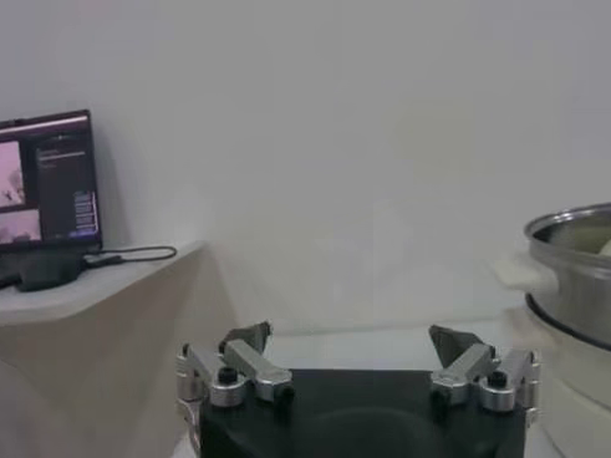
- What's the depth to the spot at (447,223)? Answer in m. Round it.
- roughly 0.69 meters
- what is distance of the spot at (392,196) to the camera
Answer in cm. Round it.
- roughly 71 centimeters
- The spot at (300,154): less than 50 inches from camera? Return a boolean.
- true
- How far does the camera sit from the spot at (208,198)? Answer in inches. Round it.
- roughly 31 inches
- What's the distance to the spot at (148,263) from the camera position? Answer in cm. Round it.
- roughly 62 centimeters
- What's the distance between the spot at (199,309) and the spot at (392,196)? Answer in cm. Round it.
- roughly 43 centimeters
